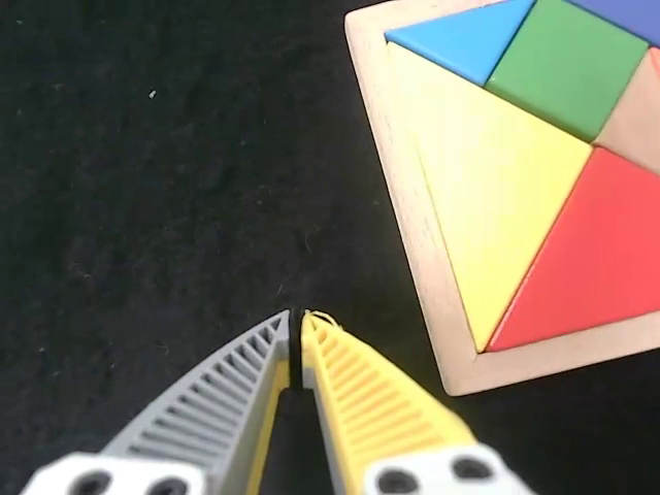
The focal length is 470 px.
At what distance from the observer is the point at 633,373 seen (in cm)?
13.2

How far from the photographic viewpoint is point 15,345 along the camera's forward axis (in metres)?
0.144

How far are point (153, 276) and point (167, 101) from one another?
56 mm

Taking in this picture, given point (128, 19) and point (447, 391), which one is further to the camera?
point (128, 19)

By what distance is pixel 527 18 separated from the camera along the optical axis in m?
0.146

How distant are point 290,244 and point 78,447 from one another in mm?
86

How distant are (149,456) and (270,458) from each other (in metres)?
0.065

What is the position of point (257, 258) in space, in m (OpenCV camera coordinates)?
(-0.019, 0.005, 0.143)

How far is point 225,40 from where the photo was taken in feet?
0.502

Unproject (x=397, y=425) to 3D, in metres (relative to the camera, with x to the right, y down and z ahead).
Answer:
(0.014, 0.033, 0.086)

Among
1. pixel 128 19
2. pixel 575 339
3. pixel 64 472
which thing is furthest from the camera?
pixel 128 19

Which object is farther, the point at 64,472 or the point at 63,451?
the point at 63,451

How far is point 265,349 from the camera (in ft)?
0.360

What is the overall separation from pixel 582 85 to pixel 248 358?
125 mm

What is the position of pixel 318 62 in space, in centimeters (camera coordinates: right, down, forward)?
(0.0, -5.7, 15.0)

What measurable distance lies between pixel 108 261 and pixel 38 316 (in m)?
0.027

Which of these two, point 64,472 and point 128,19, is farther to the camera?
point 128,19

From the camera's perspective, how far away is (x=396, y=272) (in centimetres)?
14.0

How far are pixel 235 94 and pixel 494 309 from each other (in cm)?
10.3

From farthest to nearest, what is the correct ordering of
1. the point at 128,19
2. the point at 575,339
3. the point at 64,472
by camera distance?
the point at 128,19, the point at 575,339, the point at 64,472

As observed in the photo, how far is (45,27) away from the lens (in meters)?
0.158

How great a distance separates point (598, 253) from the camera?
133mm

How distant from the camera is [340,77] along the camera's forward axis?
149 mm
